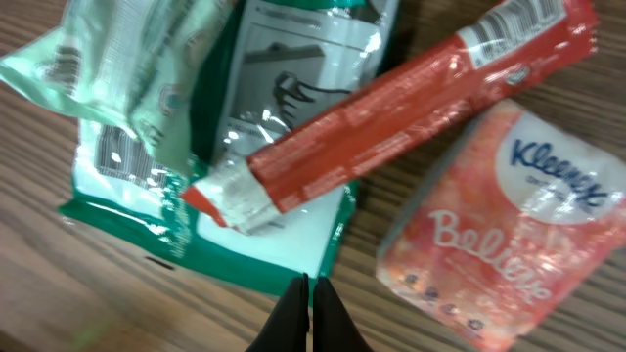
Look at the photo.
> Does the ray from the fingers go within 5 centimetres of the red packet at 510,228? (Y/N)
N
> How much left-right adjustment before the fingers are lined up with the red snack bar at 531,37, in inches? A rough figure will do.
Right: 3 inches
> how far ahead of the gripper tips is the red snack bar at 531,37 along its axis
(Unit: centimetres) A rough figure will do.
3 centimetres
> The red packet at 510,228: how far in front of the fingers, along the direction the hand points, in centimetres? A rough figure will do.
1 centimetre
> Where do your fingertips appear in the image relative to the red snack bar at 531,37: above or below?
Below
